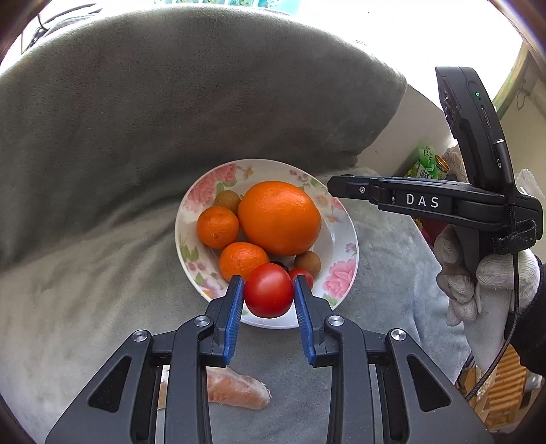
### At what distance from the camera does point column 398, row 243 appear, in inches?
Its depth is about 10.7 in.

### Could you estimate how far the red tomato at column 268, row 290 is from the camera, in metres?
Looks like 0.106 m.

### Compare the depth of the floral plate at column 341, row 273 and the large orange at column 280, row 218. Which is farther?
Farther: the floral plate

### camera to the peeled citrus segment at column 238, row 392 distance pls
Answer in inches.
Maybe 4.7 in.

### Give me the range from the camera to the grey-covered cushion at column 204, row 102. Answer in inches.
About 6.0 in from the camera.

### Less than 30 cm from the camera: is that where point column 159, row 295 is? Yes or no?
yes

